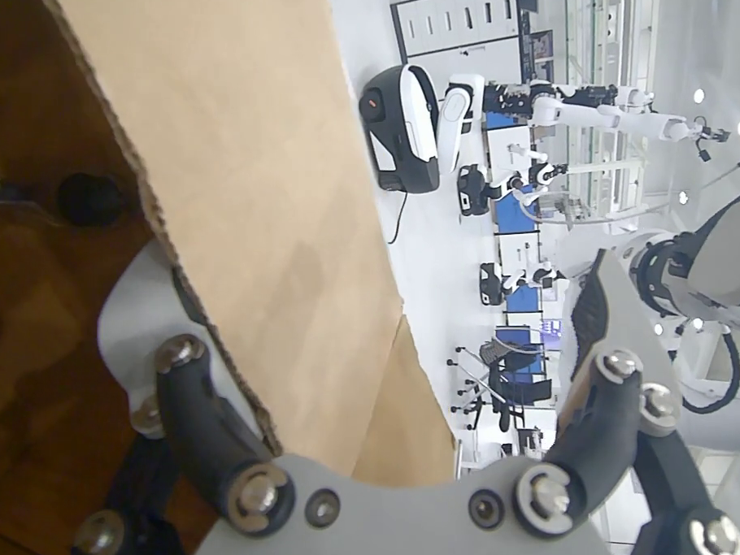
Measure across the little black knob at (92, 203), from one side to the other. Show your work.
True span ≈ 2.5 cm
Opposite edges: (89, 226), (96, 176)
Span in pixels = √((96 - 89)² + (226 - 176)²) = 50 px
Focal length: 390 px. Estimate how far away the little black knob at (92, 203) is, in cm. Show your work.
Distance from the camera = focal length × true span / span in pixels = 390 × 2.5 / 50 = 19.5 cm
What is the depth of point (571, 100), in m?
1.935
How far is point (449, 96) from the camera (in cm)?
209.1
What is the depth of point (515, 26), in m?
2.625
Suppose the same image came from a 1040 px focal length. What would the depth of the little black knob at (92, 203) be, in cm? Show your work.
Distance from the camera = focal length × true span / span in pixels = 1040 × 2.5 / 50 = 52.0 cm
